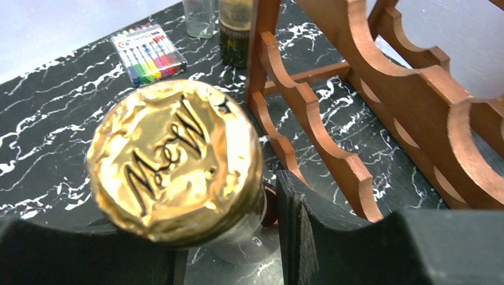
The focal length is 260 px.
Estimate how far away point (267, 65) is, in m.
0.33
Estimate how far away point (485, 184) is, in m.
0.14
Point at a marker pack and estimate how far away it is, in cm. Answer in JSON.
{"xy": [153, 60], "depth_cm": 47.1}
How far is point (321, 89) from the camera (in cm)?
48.8
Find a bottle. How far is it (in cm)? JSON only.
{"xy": [240, 14], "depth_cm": 39.5}
